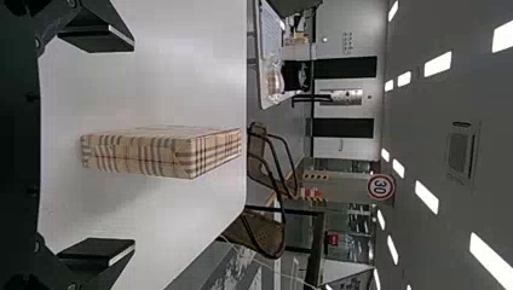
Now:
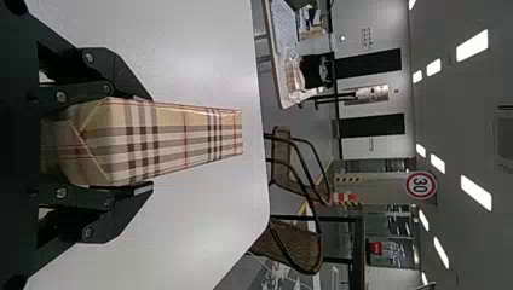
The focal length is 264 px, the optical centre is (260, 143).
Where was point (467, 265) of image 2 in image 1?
[412, 261]
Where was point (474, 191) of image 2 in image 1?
[426, 196]
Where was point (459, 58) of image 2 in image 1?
[426, 74]
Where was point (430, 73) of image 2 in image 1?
[400, 83]
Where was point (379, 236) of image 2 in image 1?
[340, 232]
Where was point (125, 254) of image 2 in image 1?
[152, 217]
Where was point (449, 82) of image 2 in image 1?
[416, 95]
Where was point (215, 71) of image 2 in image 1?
[216, 85]
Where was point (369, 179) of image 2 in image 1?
[335, 178]
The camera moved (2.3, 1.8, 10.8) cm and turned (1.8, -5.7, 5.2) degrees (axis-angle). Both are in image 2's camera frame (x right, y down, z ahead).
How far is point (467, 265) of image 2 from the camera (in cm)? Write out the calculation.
Same point in image 1: (412, 261)
Lens distortion: small
Corrected for the turn = (412, 261) rotated by (-1.8, 5.7, -5.2) degrees = (463, 263)
Shift in x = 463 - 467 = -4 px, too small to triangulate
Estimated depth ≈ 495.0 cm
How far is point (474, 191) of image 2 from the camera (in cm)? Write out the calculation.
Same point in image 1: (426, 196)
Lens distortion: small
Corrected for the turn = (426, 196) rotated by (-1.8, 5.7, -5.2) degrees = (471, 191)
Shift in x = 471 - 474 = -3 px, too small to triangulate
Estimated depth ≈ 435.6 cm
